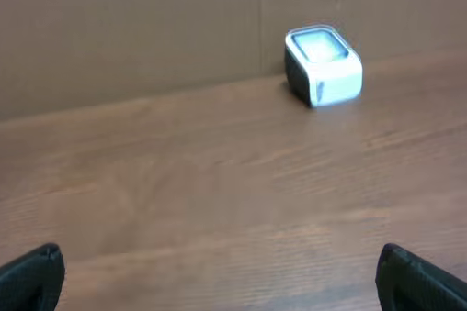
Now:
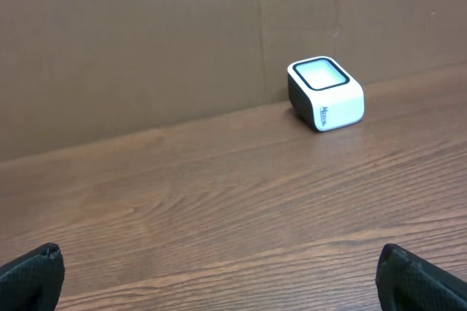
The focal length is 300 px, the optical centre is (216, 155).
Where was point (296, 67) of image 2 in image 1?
[294, 38]
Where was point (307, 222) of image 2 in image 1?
[298, 200]
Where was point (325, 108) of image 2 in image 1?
[322, 83]
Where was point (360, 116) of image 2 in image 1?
[357, 94]
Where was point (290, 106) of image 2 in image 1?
[284, 80]
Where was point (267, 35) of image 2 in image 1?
[266, 2]
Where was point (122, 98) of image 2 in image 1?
[108, 63]
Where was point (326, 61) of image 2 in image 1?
[326, 32]
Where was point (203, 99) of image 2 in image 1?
[194, 68]
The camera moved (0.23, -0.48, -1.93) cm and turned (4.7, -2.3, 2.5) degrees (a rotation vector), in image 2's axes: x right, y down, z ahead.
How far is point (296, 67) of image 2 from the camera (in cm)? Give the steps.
In image 1: (294, 38)
Lens distortion: small
With the camera's turn undone = (294, 38) rotated by (-4.7, 2.3, -2.5) degrees = (300, 61)
Shift in y = 61 - 67 = -6 px, too small to triangulate
Estimated depth: about 52.1 cm
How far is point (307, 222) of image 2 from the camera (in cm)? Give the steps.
In image 1: (298, 200)
Lens distortion: small
With the camera's turn undone = (298, 200) rotated by (-4.7, 2.3, -2.5) degrees = (315, 222)
Shift in x = 315 - 307 = 8 px, too small to triangulate
Estimated depth: about 32.7 cm
